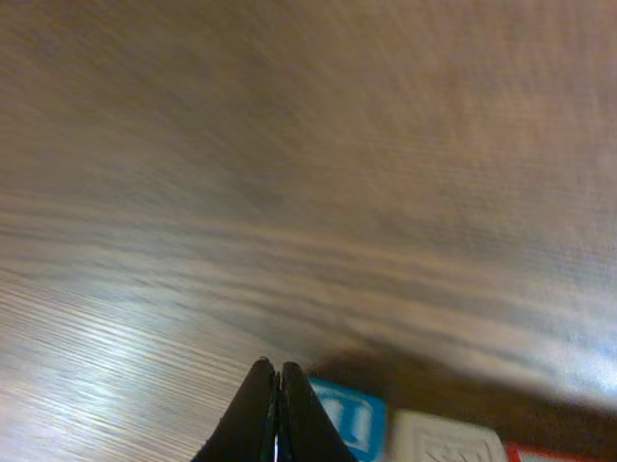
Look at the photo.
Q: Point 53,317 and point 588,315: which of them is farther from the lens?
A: point 53,317
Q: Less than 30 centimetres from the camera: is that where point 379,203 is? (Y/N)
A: Y
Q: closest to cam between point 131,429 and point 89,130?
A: point 89,130
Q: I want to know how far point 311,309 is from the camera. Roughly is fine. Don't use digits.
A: fourteen centimetres
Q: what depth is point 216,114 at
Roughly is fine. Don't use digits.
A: thirteen centimetres
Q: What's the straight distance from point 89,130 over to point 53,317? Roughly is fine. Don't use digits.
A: eight centimetres
